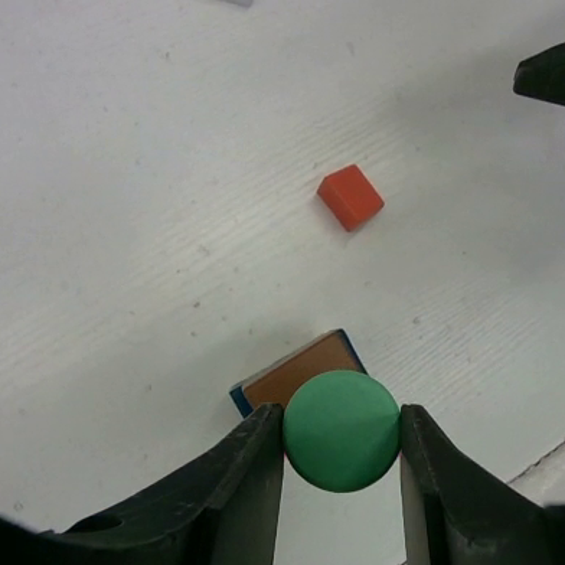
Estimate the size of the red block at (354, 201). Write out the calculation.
Real size ≈ 3.0 cm
Edges: (333, 173), (367, 219)
Size in the image = √((367 - 333)² + (219 - 173)²) = 57 px
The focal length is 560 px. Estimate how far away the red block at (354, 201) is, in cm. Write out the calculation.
Distance = focal length · real size / size in the image = 560 · 3.0 / 57 = 29.5 cm
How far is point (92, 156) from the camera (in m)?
0.29
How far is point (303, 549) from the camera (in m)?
0.31
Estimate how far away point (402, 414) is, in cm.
13.7
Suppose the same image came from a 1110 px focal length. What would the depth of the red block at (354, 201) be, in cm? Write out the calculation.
Distance = focal length · real size / size in the image = 1110 · 3.0 / 57 = 58.4 cm
